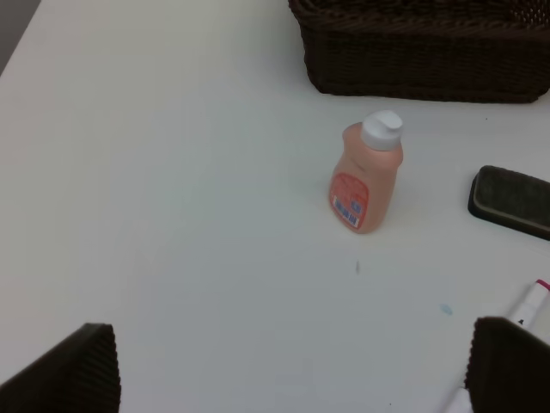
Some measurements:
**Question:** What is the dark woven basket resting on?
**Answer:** The basket is resting on a white tabletop.

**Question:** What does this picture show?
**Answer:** A white tabletop holds a small pink bottle with a white cap, a dark woven basket, a black eraser-like object and a white marker-like object, with dark gripper fingers at the lower edges.

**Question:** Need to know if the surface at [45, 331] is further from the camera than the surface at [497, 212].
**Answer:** No

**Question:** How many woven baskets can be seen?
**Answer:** There is one woven basket.

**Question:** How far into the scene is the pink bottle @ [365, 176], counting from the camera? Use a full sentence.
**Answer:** The pink bottle @ [365, 176] appears at a camera distance of 366 millimeters.

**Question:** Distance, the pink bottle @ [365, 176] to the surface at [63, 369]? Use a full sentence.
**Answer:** Taking depth into account, the pink bottle @ [365, 176] and the surface at [63, 369] are 292 millimeters apart.

